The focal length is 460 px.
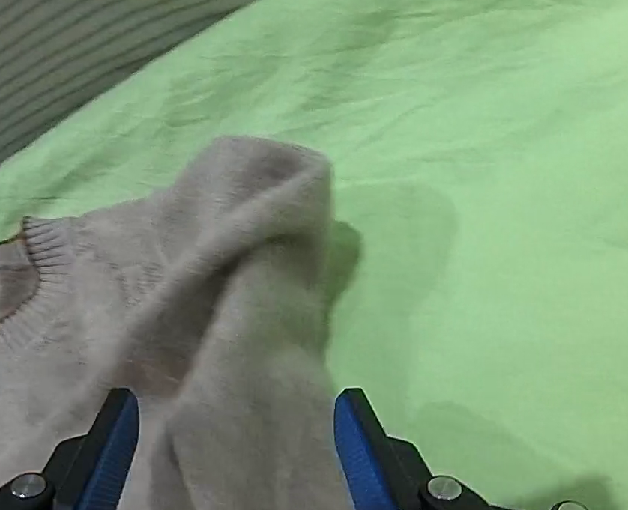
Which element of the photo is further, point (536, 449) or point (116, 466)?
point (536, 449)

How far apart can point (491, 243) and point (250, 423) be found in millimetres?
92

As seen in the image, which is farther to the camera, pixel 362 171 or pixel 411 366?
pixel 362 171

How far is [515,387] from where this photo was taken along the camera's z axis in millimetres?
120

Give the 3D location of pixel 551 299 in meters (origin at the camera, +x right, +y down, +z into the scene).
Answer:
(0.072, 0.012, 0.125)

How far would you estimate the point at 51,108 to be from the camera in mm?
226

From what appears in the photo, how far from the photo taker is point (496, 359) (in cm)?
12.6

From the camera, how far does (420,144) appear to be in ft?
0.537

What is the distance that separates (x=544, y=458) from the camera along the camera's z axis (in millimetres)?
108

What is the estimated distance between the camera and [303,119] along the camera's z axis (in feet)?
0.605

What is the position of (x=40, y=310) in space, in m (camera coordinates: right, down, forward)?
(-0.136, 0.027, 0.200)

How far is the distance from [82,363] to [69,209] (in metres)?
0.089

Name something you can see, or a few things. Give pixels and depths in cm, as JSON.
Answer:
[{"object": "folded beige sleeve", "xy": [262, 273], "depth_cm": 14.0}, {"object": "sheet", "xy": [577, 161], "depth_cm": 13.6}]

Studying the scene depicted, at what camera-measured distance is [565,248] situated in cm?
12.8

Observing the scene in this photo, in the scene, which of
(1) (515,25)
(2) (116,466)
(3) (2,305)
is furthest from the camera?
(3) (2,305)

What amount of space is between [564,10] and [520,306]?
0.131 metres

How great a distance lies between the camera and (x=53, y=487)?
65 mm

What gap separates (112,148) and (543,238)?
0.648ft
